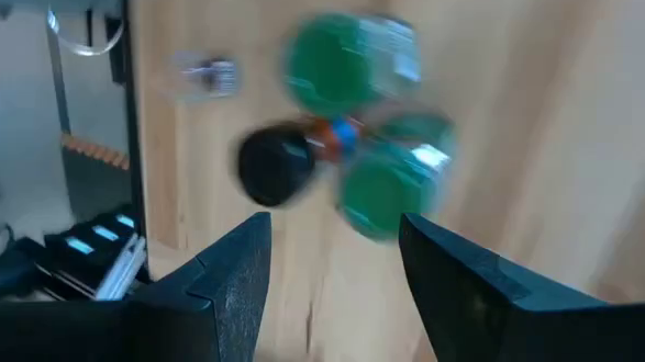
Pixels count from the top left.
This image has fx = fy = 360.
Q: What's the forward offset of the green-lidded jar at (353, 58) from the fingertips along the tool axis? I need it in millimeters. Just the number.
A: 61
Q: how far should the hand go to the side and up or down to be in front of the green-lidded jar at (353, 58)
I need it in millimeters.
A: right 10, then up 46
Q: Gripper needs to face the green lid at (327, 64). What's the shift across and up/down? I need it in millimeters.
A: left 0, then up 43
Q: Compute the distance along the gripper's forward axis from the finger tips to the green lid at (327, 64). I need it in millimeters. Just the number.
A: 67
